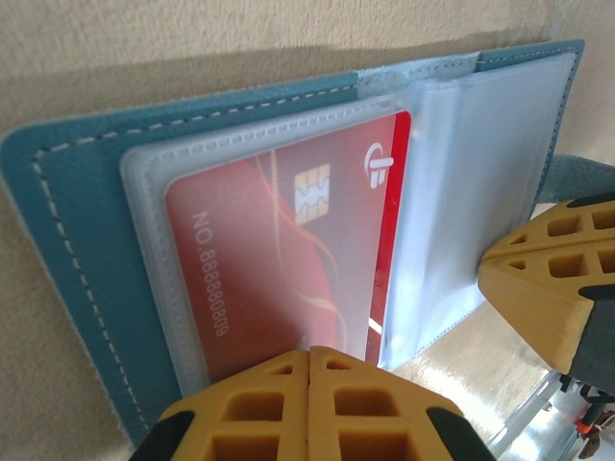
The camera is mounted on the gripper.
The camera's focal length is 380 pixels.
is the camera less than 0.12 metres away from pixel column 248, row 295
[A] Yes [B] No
[A] Yes
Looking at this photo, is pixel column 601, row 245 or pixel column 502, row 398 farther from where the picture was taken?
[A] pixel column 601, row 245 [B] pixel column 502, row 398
[B] pixel column 502, row 398
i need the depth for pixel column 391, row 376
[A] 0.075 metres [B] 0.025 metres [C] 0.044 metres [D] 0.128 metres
[A] 0.075 metres
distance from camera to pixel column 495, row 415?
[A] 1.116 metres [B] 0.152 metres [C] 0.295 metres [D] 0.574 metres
[C] 0.295 metres
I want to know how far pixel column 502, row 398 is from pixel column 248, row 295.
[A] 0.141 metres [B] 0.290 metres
[B] 0.290 metres
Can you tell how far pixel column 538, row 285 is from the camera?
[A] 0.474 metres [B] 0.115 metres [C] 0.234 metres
[B] 0.115 metres
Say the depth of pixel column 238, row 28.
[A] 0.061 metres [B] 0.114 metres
[A] 0.061 metres
